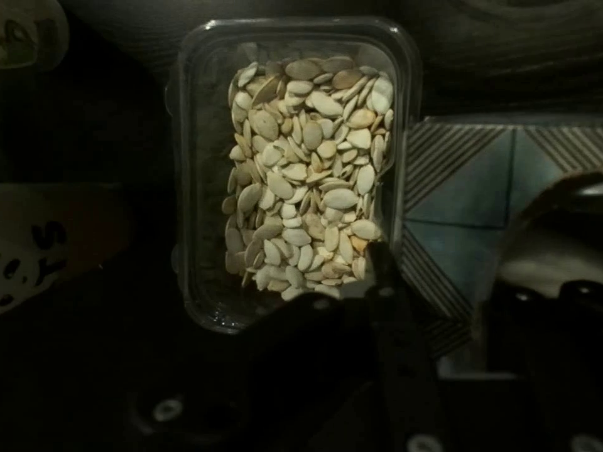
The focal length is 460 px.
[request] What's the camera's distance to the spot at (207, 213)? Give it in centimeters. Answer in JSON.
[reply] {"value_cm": 30.0}
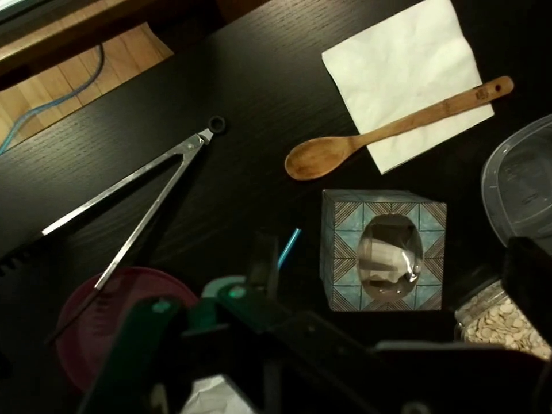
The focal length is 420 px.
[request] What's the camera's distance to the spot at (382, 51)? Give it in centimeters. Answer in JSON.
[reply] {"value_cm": 51.9}
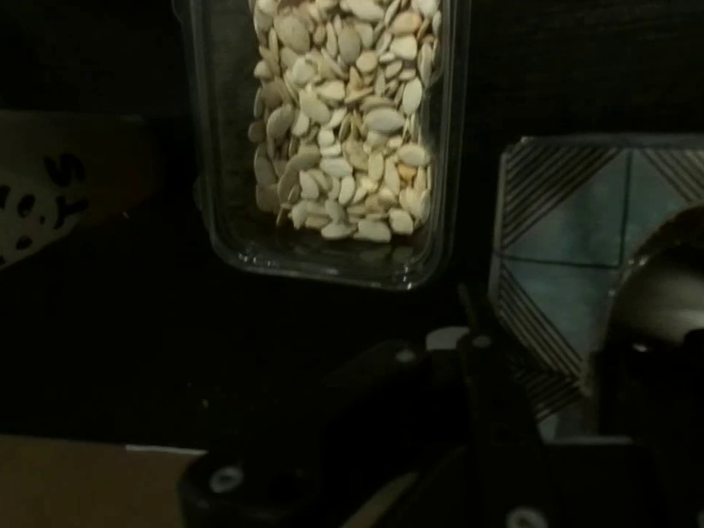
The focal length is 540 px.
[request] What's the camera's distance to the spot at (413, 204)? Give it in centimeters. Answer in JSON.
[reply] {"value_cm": 29.9}
